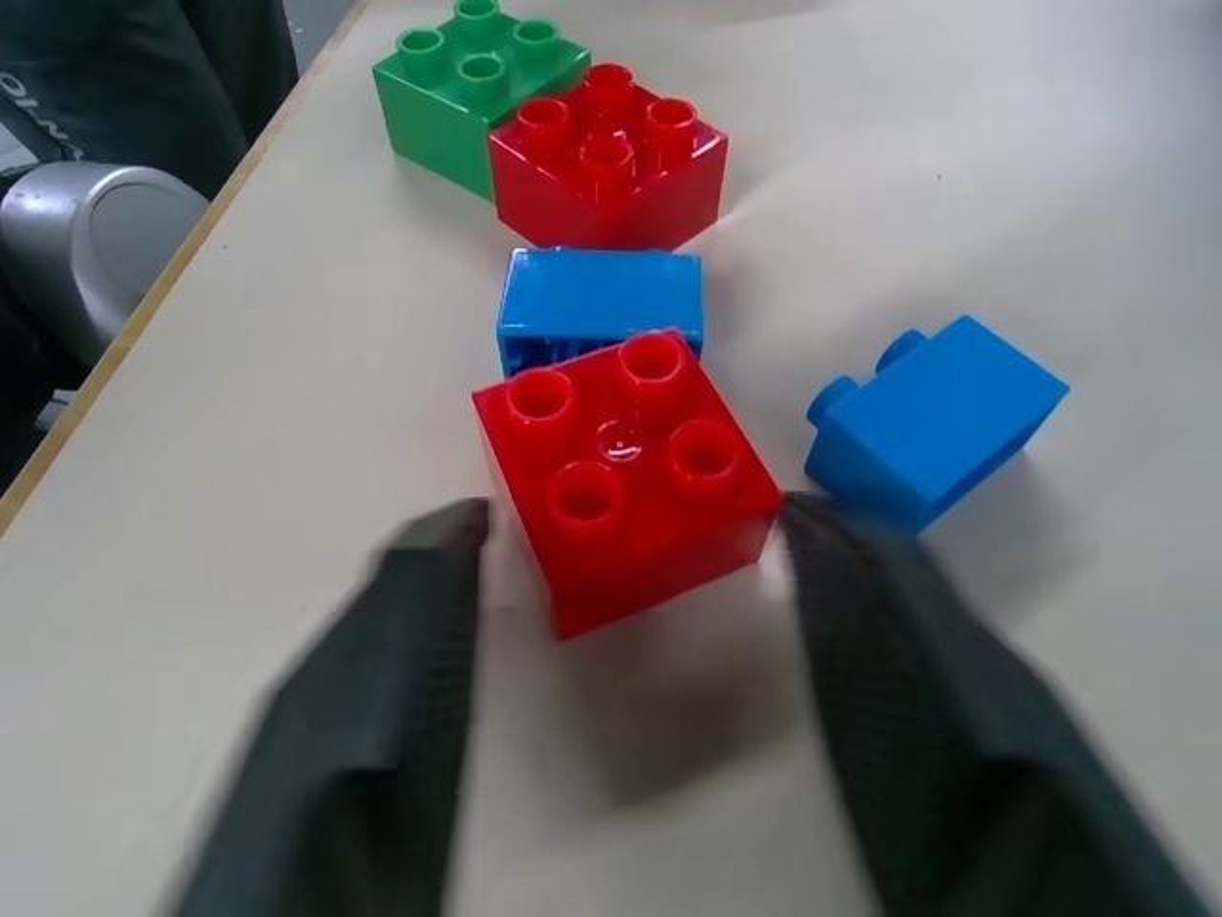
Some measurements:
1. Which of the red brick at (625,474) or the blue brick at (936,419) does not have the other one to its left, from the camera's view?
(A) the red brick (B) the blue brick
A
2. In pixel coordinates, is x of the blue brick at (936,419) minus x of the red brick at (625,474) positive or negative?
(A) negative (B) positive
B
